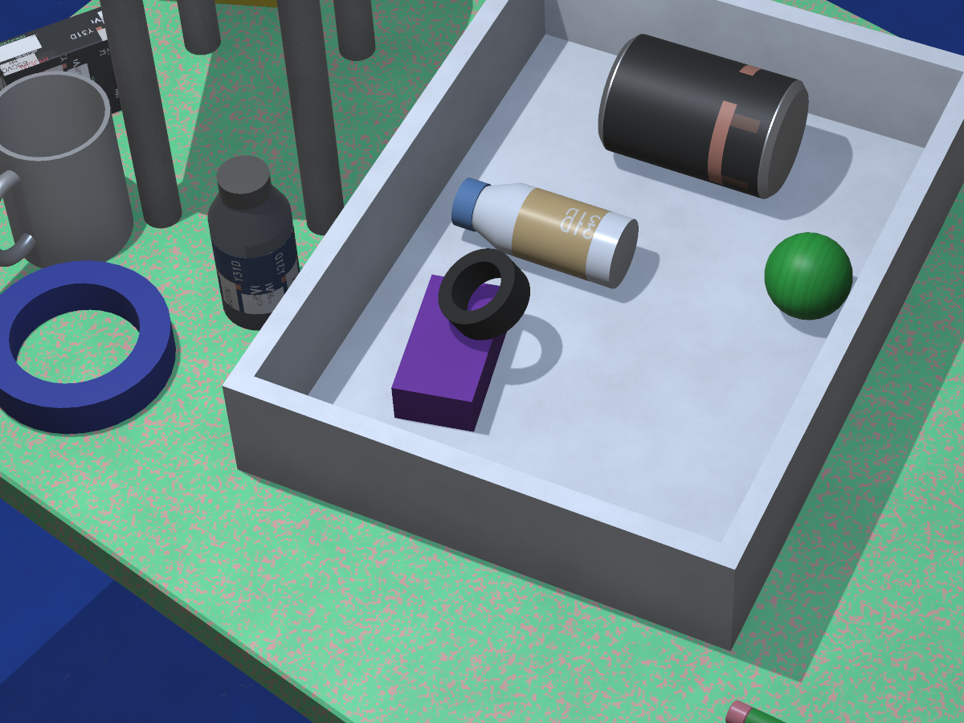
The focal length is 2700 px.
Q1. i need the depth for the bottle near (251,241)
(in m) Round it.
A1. 1.5 metres

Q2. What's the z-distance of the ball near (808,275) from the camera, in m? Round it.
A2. 1.5 metres

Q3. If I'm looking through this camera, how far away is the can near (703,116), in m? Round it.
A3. 1.6 metres

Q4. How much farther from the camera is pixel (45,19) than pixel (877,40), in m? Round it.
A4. 1.3 metres

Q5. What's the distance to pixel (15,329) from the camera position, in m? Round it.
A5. 1.6 metres

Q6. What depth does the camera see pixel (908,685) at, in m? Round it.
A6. 1.4 metres

